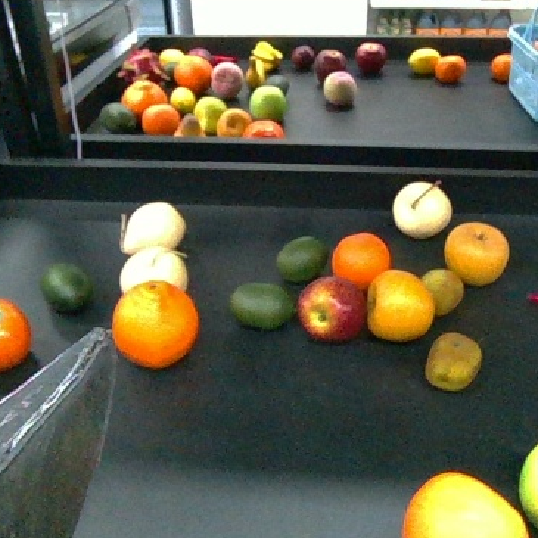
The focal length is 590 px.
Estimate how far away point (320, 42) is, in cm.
181.9
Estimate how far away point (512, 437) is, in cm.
59.3
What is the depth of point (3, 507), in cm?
6.9
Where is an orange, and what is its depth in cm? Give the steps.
Location: (460, 522)
Edge pixels: (404, 519), (523, 519)
Size in the image = 523 − 404 = 119 px
Real size ≈ 9.2 cm
Distance from the camera = focal length × real size / size in the image = 590 × 9.2 / 119 = 45.6 cm
